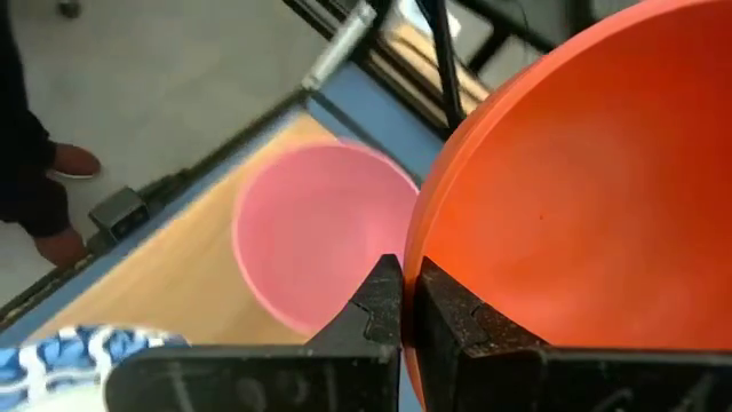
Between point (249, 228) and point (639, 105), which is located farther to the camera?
point (249, 228)

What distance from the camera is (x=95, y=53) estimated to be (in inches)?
53.87

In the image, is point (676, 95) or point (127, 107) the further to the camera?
point (127, 107)

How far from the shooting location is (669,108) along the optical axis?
0.118 m

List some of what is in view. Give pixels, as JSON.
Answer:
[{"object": "pink bowl", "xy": [320, 234]}]

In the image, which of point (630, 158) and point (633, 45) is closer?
point (633, 45)

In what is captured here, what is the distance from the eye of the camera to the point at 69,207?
1.145 m

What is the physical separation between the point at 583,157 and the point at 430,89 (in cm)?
55.5

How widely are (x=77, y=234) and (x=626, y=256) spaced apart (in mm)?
1349

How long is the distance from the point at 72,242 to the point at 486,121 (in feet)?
4.309

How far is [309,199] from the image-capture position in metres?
0.289

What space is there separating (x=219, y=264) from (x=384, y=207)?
0.457 ft

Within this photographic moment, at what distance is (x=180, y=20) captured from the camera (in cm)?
155.4

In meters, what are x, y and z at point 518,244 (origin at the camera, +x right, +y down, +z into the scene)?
(0.053, 0.013, 0.133)

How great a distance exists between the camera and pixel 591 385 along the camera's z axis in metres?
0.034

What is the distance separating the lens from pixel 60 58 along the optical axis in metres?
1.311

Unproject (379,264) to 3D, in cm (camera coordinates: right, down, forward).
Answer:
(0.2, 1.5, 9.6)

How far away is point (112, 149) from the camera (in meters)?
1.266
